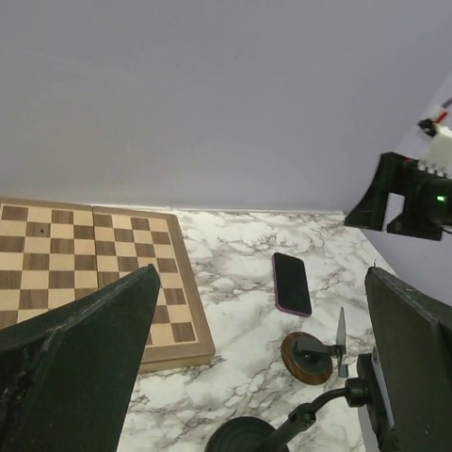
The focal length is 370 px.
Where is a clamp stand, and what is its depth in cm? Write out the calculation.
Position in the image: (306, 357)
Opposite edges: (283, 358), (345, 342)
Span in pixels = sqrt((345 - 283)^2 + (358 - 342)^2) = 64 px
Real span: about 10.1 cm
Distance = focal length * real span / span in pixels = 370 * 10.1 / 64 = 58.4 cm
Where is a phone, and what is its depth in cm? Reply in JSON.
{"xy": [291, 289], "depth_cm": 70.5}
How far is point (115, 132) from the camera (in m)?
0.580
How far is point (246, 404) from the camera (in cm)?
49.8
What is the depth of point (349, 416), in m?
0.558
